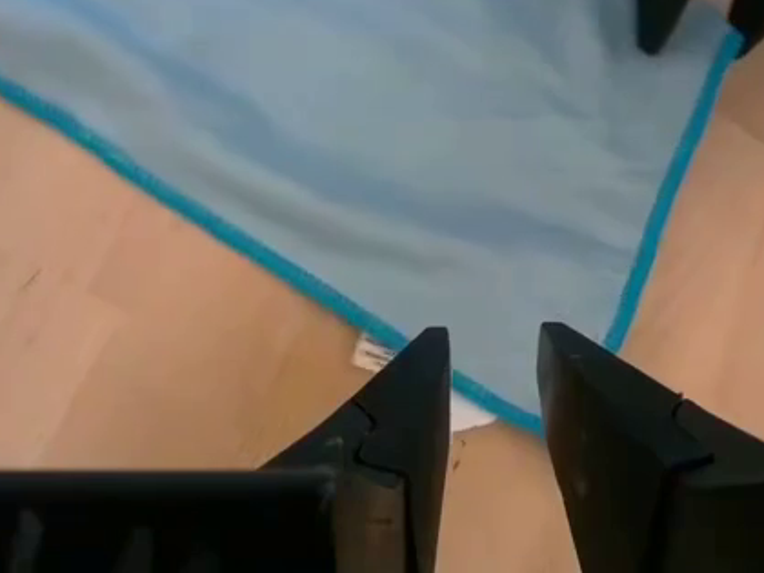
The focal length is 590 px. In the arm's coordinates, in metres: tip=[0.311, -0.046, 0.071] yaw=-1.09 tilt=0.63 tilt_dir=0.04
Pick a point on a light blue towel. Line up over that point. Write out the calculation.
Light blue towel: at (364, 84)
Spot straight below the gripper: (391, 365)
Offset right in the picture ≈ -0.011 m
Offset up in the picture ≈ 0.091 m
Picture right, in the arm's axes = (cos(yaw), sin(yaw)) = (cos(-1.09), sin(-1.09)) = (0.462, -0.887)
Picture up, in the arm's axes = (-sin(yaw), cos(yaw)) = (0.887, 0.462)
Move = offset right · picture right + offset up · picture up = -0.011 · (0.462, -0.887) + 0.091 · (0.887, 0.462) = (0.076, 0.052) m
Goal = tip + move = (0.311, -0.046) + (0.076, 0.052) = (0.387, 0.006) m
Distance to move = √(0.076² + 0.052²) = 0.092 m
Already lined up (within 0.02 m)? 0.092 ≥ 0.02, so no
